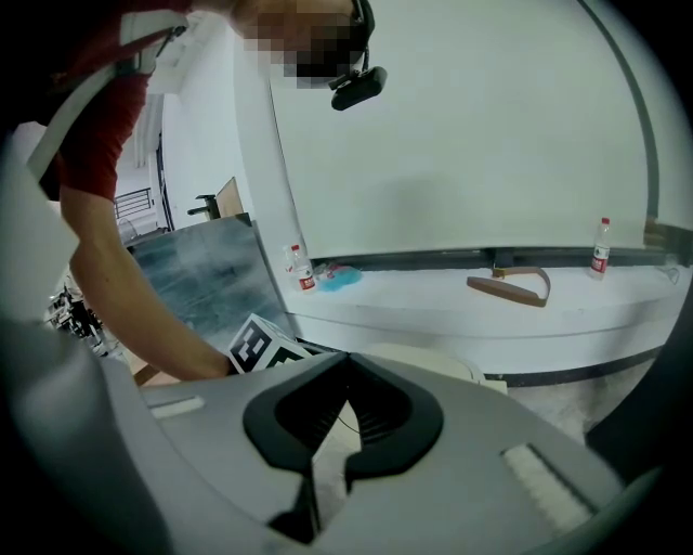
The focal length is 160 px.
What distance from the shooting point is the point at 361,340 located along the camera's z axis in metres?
0.626

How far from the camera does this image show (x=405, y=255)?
2.342 feet

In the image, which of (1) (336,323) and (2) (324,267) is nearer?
(1) (336,323)

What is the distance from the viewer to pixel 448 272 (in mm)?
595

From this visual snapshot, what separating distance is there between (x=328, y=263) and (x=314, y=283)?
0.203 meters

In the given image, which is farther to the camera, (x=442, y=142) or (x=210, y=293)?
(x=210, y=293)

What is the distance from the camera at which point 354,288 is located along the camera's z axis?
673 mm

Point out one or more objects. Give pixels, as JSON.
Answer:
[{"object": "lid", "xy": [433, 357]}]

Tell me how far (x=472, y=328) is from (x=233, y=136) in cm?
116.7

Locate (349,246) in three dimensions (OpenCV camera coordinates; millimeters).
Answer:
(3, -116, 713)

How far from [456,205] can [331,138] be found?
0.534 m

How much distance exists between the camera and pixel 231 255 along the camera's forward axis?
1.751 feet

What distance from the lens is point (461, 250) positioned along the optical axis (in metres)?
0.590

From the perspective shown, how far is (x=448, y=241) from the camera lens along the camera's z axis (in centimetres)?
52.0

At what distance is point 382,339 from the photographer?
570mm

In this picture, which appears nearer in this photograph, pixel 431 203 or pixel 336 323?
pixel 431 203

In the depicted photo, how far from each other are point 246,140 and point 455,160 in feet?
2.685

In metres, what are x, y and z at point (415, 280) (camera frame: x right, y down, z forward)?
(0.260, 0.028, 0.615)
